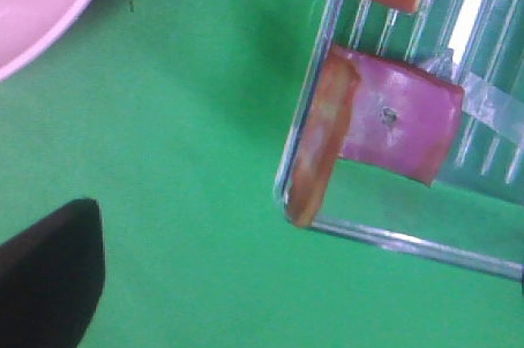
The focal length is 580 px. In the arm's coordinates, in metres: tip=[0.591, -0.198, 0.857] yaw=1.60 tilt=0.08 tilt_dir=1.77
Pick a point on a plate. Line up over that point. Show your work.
Plate: pixel (1, 27)
Where the gripper would land: (308, 182)
Gap right in the image ~ -0.099 m
Gap up in the image ~ 0.023 m
Image right, in the arm's axes = (cos(yaw), sin(yaw)) = (cos(1.60), sin(1.60)) = (-0.029, 1.000)
Image up, in the arm's axes = (-sin(yaw), cos(yaw)) = (-1.000, -0.029)
Move = gap right * image right + gap up * image up = -0.099 * (-0.029, 1.000) + 0.023 * (-1.000, -0.029) = (-0.020, -0.100) m
Goal = tip + move = (0.591, -0.198) + (-0.020, -0.100) = (0.571, -0.298) m
Length of the move = sqrt((-0.020)**2 + (-0.100)**2) = 0.102 m
Already lined up (within 0.02 m)? 0.102 >= 0.02, so no
